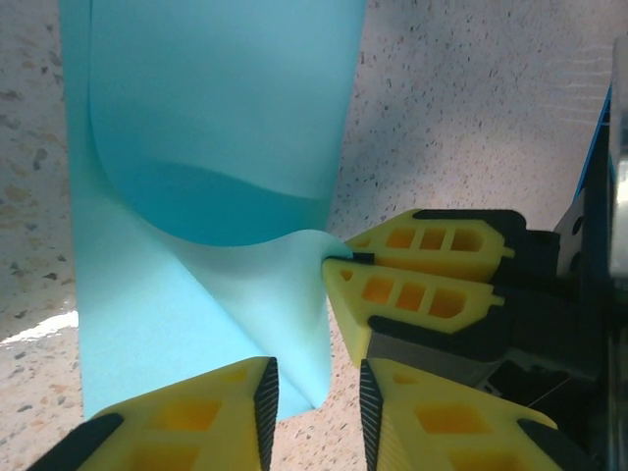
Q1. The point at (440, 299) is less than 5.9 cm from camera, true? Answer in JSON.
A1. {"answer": false}

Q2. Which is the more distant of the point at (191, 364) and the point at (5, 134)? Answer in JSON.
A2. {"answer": "point at (191, 364)"}

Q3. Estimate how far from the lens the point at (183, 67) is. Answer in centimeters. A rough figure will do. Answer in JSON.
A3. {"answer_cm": 10}

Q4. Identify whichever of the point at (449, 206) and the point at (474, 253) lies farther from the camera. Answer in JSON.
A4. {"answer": "point at (449, 206)"}

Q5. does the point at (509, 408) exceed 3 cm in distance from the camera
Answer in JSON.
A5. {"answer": true}

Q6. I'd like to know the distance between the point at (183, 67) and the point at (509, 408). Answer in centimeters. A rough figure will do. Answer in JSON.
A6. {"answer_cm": 11}

